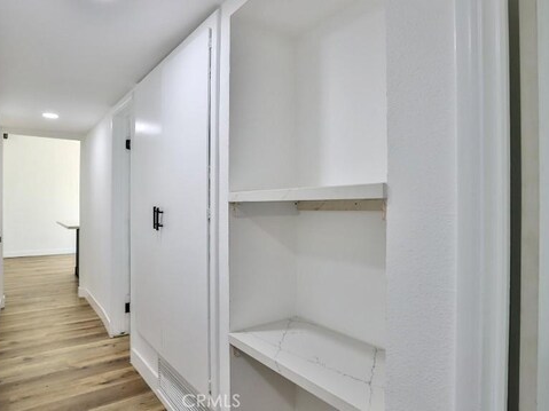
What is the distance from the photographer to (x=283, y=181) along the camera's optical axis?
178 cm

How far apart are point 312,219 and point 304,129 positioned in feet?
1.44

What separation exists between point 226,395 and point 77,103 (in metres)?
3.03

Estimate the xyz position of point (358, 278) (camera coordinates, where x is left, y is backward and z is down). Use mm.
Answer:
(-346, -1478, 302)

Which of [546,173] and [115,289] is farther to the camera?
[115,289]

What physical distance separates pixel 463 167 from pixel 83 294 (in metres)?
5.34

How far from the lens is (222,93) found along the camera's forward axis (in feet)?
5.50

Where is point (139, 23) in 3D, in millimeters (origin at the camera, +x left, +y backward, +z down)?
(684, -1903, -927)

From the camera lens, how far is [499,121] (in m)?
0.66

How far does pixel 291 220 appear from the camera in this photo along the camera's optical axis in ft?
5.92

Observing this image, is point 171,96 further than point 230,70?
Yes

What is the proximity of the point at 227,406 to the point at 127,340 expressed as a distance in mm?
2235

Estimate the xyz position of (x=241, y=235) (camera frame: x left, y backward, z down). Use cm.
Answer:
(15, -165, 13)

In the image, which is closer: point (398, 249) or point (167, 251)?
point (398, 249)

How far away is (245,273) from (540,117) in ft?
4.17

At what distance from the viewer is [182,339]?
2.03m

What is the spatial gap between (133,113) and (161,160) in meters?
0.93

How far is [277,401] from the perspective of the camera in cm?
170

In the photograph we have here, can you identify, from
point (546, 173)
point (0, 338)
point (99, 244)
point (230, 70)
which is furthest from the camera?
point (99, 244)

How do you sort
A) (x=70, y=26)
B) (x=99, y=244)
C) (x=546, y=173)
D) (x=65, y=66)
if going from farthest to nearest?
(x=99, y=244) → (x=65, y=66) → (x=70, y=26) → (x=546, y=173)

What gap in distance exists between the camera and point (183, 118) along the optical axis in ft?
6.60

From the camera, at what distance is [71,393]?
2.55m

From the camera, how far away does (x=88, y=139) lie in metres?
4.77
